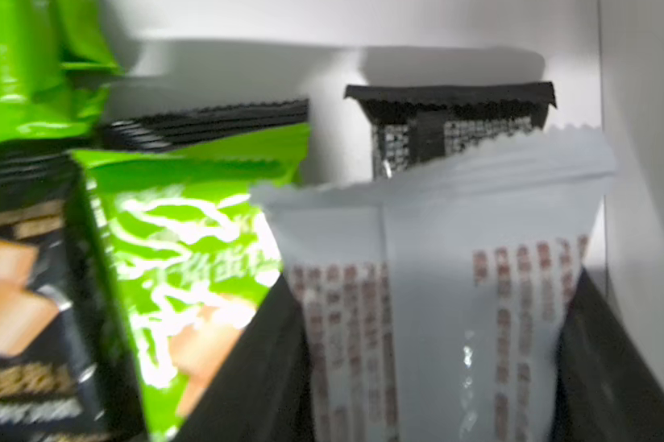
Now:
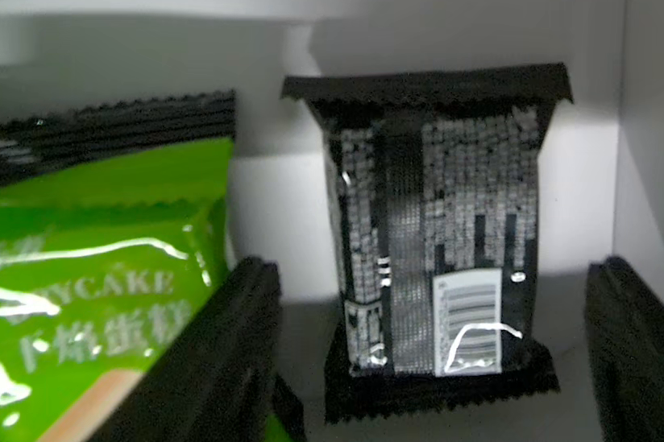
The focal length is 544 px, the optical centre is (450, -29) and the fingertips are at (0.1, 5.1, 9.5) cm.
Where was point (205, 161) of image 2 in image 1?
[291, 136]
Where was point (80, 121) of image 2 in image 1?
[201, 117]
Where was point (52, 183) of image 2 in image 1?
[186, 153]
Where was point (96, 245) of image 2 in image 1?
[215, 195]
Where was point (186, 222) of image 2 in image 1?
[277, 181]
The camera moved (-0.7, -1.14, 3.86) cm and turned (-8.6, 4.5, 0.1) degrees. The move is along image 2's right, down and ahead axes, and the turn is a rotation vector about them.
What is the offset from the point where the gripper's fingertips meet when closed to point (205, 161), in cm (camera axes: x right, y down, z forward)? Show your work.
In image 1: (291, 136)
Lens distortion: small
Corrected for the turn = (291, 136) rotated by (8.6, -4.5, -0.1) degrees = (250, 53)
Shift in y = 53 - 161 = -108 px
Pixels from centre = 53 - (-29) = 82 px
Depth = (focal length * move down - pixels from centre * move ahead) / shift = (544 * (-1.14) - 82 * 3.86) / (-108) = (-620.16 - 316.52) / (-108) = -936.68 / (-108) = 8.7 cm
Right of the camera: about -3.9 cm
Down from the camera: about 2.8 cm
From the fingertips = (right, down, depth) - fingertips = (-3.9, 2.8, 8.7) - (0.1, 5.1, 9.5) = (-4.0, -2.3, -0.8) cm
Would the fingertips close on that exact spot? no
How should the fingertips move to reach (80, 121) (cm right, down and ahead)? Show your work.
In image 1: (201, 117)
Lens distortion: small
Corrected for the turn = (201, 117) rotated by (8.6, -4.5, -0.1) degrees = (156, 37)
Shift in y = 37 - 121 = -84 px
Pixels from centre = 37 - (-29) = 66 px
Depth = (focal length * move down - pixels from centre * move ahead) / shift = (544 * (-1.14) - 66 * 3.86) / (-84) = (-620.16 - 254.76) / (-84) = -874.92 / (-84) = 10.4 cm
Right of the camera: about -7.1 cm
Down from the camera: about 2.7 cm
From the fingertips = (right, down, depth) - fingertips = (-7.1, 2.7, 10.4) - (0.1, 5.1, 9.5) = (-7.2, -2.4, 0.9) cm
Would the fingertips close on that exact spot? no
